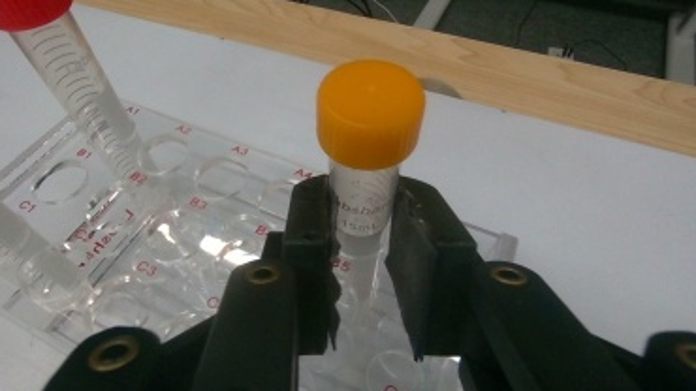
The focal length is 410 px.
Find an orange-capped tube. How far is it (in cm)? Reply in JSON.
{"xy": [369, 98], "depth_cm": 6.5}
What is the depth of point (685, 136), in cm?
25.4
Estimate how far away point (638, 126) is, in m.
0.260
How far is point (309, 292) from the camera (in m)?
0.076
